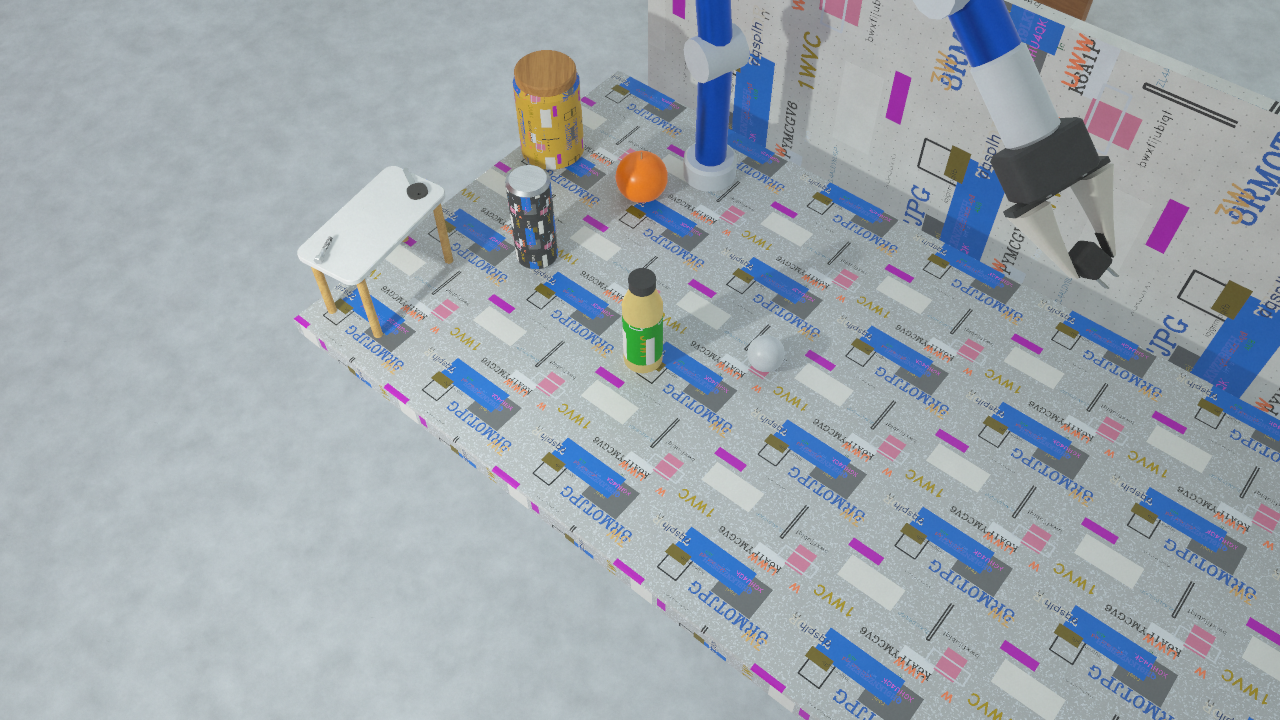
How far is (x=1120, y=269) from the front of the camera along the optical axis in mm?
1313

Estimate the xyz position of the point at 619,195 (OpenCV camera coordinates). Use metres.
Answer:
(-0.027, -0.218, 1.419)

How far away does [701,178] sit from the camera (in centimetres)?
140.1

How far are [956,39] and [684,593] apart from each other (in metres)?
0.717

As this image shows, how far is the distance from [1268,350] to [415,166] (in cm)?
183.5

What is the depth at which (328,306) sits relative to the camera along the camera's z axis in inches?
50.83

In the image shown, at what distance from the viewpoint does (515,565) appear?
189.1 cm

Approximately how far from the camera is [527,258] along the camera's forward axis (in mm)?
1323

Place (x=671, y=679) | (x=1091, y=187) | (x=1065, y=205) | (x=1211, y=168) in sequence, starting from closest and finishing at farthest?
1. (x=1091, y=187)
2. (x=1211, y=168)
3. (x=1065, y=205)
4. (x=671, y=679)

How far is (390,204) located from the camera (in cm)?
125.4

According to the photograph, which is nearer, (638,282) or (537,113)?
(638,282)

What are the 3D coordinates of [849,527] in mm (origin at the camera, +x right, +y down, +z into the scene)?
(220, 176, 1122)

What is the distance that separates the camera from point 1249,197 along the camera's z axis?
3.746 feet

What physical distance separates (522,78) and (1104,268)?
2.491 feet

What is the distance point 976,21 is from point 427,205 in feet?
2.191

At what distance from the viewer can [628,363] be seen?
1.241 meters

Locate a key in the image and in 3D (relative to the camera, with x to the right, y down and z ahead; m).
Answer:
[414, 187], at (-0.267, -0.204, 1.265)

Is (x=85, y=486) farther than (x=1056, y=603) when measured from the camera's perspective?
Yes

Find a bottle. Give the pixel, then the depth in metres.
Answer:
[642,322], 1.168 metres
